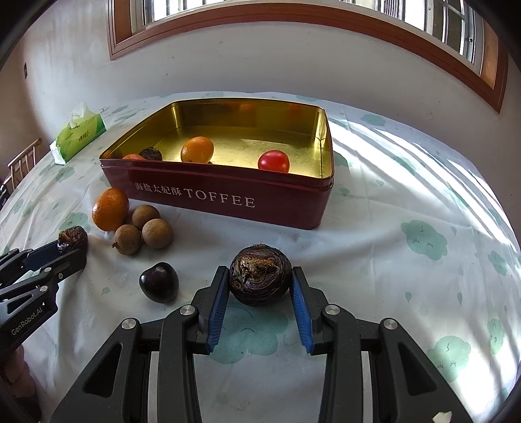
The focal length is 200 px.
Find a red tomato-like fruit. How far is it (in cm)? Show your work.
Position in the image: (275, 160)
Edge pixels: (259, 158), (289, 162)
Size in the image = √((289 - 259)² + (162 - 158)²) = 30 px
Physical size ≈ 2.9 cm
Distance from the camera = focal length × physical size / size in the image = 200 × 2.9 / 30 = 19.3 cm
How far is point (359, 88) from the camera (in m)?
0.430
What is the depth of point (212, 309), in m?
0.078
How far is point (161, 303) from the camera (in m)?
0.115
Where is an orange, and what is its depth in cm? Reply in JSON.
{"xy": [111, 207], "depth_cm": 14.0}
